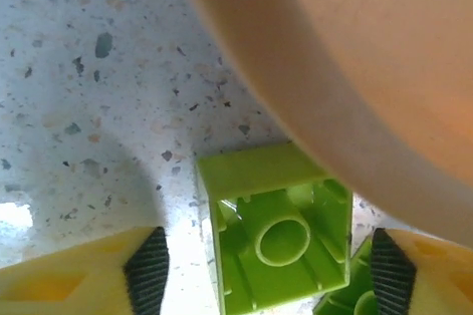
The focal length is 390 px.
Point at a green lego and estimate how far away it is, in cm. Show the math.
Location: (278, 211)
Endpoints: (263, 146), (295, 298)
Size in pixels = √((295 - 263)² + (298 - 146)²) = 155 px
Actual size ≈ 3.6 cm
Depth = focal length × actual size / size in pixels = 390 × 3.6 / 155 = 9.1 cm
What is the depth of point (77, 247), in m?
0.077
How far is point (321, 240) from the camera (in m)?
0.096
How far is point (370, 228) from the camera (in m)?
0.121
